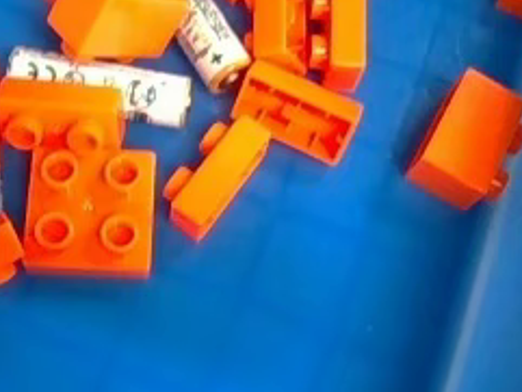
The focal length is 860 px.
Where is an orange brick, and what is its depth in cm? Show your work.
Location: (479, 131)
Edges: (444, 200), (505, 88)
Apparent span = sqrt((505 - 444)^2 + (200 - 88)^2) = 128 px
True span ≈ 3.3 cm
Depth = focal length * true span / apparent span = 860 * 3.3 / 128 = 22.2 cm
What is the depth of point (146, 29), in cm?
21.4
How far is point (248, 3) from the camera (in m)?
0.229
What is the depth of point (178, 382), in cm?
19.7
